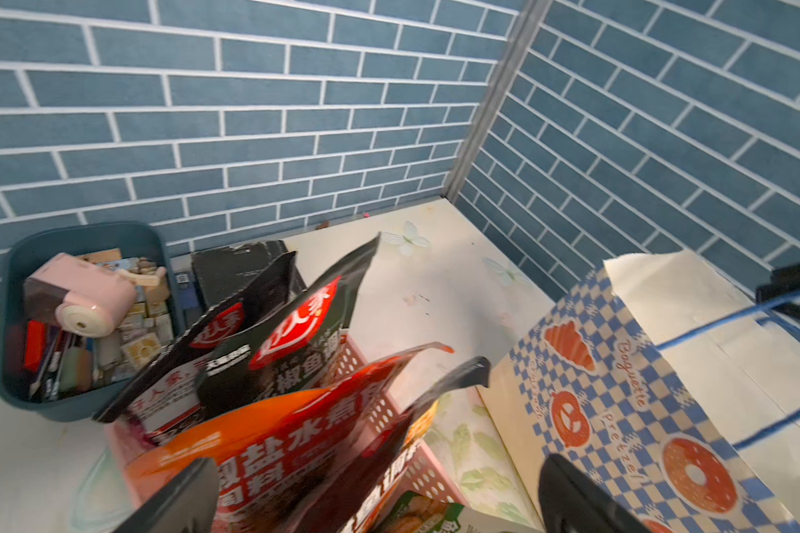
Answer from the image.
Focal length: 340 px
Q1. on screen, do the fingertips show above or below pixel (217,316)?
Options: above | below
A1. below

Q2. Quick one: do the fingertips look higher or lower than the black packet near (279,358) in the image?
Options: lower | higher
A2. lower

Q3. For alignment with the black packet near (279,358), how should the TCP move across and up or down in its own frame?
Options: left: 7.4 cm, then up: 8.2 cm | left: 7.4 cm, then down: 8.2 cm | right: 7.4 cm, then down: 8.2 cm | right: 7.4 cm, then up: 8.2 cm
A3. left: 7.4 cm, then down: 8.2 cm

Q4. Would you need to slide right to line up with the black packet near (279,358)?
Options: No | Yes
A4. No

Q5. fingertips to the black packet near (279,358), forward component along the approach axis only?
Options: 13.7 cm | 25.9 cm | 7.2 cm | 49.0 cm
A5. 13.7 cm

